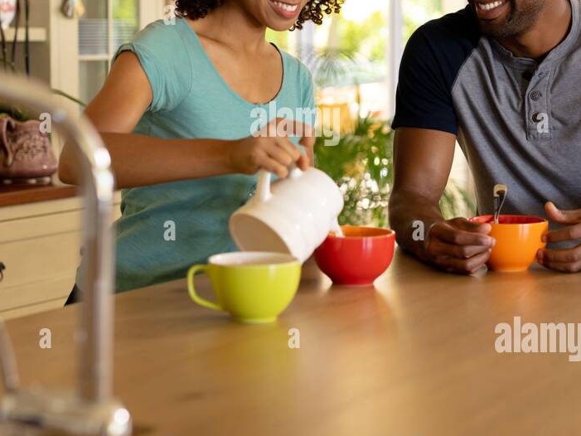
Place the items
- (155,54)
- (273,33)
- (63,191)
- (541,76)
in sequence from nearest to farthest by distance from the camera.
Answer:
(155,54) < (541,76) < (63,191) < (273,33)

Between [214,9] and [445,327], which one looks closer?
[445,327]

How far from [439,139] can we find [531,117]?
17cm

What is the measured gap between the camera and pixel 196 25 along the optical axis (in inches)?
73.8

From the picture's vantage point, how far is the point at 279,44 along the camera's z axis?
4.85 metres

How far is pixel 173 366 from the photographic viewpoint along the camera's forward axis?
3.95ft

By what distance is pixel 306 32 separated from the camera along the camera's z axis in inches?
201

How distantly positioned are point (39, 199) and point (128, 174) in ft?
4.95

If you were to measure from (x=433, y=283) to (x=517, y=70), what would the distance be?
62 cm

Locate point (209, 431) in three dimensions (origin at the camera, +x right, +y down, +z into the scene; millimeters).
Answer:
(-69, 182, 1013)

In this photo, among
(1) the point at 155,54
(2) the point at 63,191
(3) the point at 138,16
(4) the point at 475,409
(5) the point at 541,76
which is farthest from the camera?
(3) the point at 138,16

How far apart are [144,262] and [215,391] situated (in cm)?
66

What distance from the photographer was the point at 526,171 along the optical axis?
2.08 m

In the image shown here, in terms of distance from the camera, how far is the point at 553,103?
2.05 metres

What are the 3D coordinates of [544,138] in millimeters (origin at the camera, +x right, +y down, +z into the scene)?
(447, -139, 2060)

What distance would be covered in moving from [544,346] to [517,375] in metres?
0.14

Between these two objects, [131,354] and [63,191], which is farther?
[63,191]

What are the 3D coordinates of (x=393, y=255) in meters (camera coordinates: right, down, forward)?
(0.15, 0.05, 1.70)

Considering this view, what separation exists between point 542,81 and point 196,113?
653 mm

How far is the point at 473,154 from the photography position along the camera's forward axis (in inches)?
83.6

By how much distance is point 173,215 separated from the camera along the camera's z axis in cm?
175

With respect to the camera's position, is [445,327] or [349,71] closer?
[445,327]

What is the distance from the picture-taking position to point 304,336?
1337 mm
